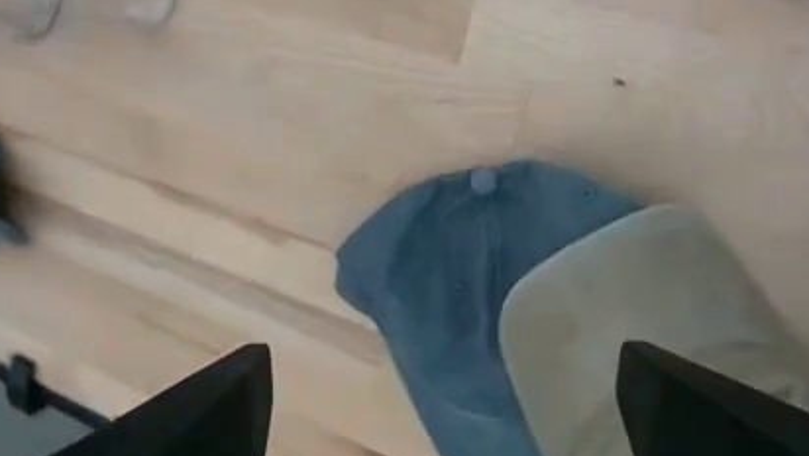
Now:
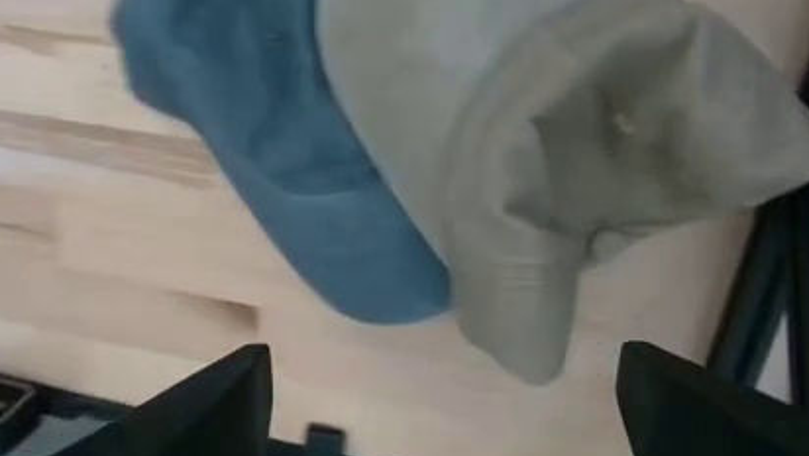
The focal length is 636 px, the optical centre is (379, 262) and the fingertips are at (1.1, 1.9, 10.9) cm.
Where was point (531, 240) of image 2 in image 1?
out of view
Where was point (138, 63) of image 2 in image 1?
[348, 278]
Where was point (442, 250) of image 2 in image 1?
out of view
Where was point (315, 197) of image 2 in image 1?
[468, 413]
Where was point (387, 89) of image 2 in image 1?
[548, 380]
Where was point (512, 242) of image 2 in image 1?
out of view
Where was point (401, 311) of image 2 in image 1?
out of view
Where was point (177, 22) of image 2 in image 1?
[390, 277]
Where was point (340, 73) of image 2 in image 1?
[512, 357]
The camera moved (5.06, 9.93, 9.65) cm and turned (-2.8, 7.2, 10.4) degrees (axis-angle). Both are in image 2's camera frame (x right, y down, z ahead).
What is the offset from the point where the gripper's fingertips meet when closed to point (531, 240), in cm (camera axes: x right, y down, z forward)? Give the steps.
In image 1: out of view, so can't triangulate
Depth: about 24.2 cm
Right of the camera = (x - centre x) * depth / focal length = (531 - 379) * 24.2 / 636 = 5.8 cm
Down from the camera = (y - centre y) * depth / focal length = (240 - 262) * 24.2 / 636 = -0.8 cm
Offset = (right, down, depth) - fingertips = (5.8, -0.8, 24.2) - (1.1, 1.9, 10.9) = (4.7, -2.7, 13.3) cm
If I closed now, would that point be between the fingertips? no
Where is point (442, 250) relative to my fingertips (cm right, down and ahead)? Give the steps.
In image 1: out of view, so can't triangulate
Depth: about 27.9 cm
Right of the camera = (x - centre x) * depth / focal length = (442 - 379) * 27.9 / 636 = 2.8 cm
Down from the camera = (y - centre y) * depth / focal length = (250 - 262) * 27.9 / 636 = -0.5 cm
Offset = (right, down, depth) - fingertips = (2.8, -0.5, 27.9) - (1.1, 1.9, 10.9) = (1.7, -2.4, 17.0) cm
If I closed now, would that point be between the fingertips? no
